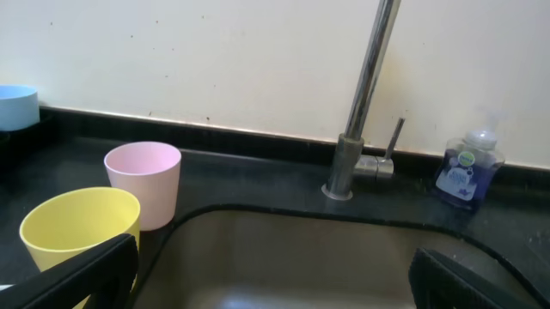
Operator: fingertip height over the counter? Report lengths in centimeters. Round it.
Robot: 17
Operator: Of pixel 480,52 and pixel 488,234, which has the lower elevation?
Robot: pixel 488,234
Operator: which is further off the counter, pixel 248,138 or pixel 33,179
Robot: pixel 248,138
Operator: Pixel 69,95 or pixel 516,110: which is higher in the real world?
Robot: pixel 516,110
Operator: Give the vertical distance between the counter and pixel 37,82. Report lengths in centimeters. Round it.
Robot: 9
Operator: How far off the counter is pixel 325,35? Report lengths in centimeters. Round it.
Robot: 22
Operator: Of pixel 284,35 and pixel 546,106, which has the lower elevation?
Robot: pixel 546,106
